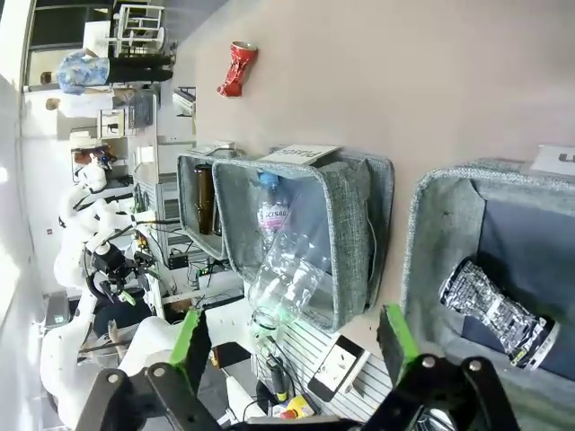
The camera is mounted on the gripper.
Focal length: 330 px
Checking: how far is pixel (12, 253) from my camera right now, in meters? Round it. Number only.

3.16

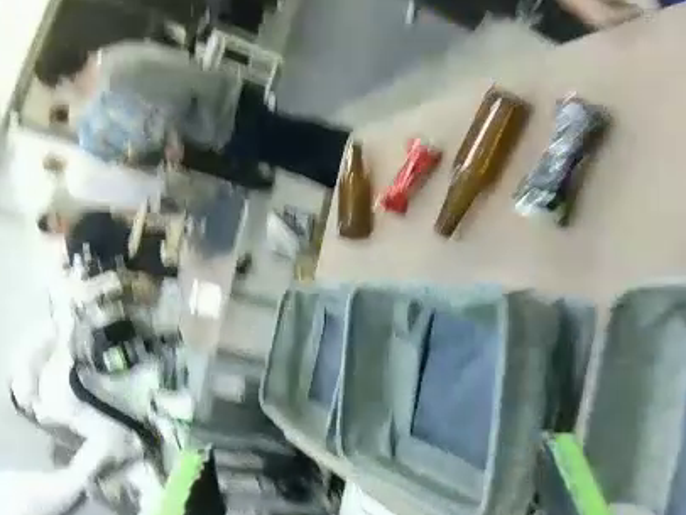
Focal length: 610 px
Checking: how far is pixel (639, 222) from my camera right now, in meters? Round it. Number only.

0.51

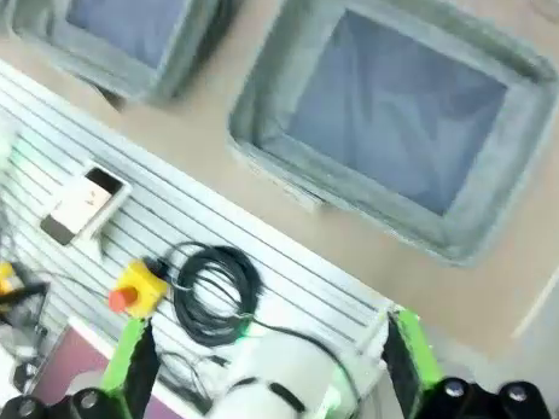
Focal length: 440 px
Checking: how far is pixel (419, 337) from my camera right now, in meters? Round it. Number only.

0.12

